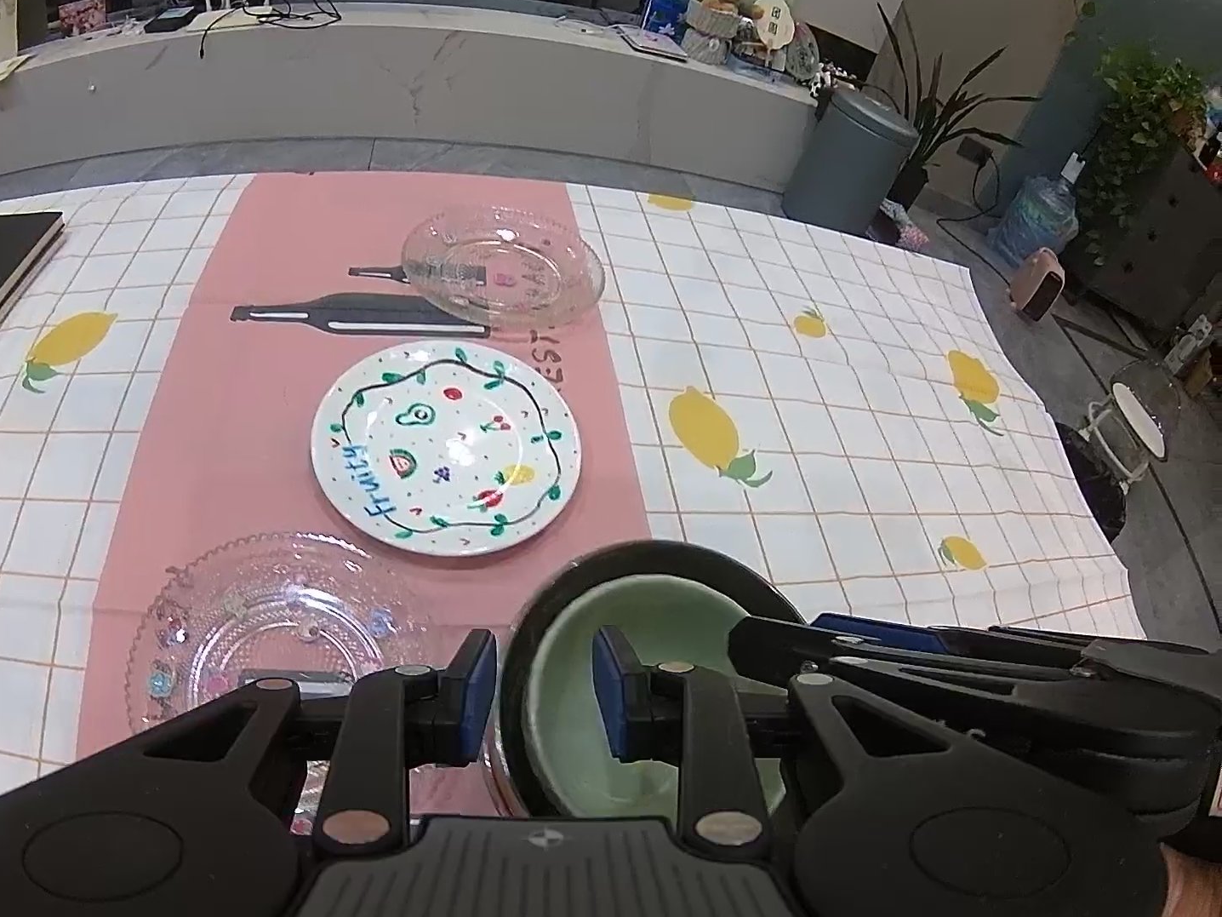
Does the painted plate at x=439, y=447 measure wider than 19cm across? no
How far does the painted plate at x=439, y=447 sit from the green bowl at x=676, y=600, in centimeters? approx. 17.9cm
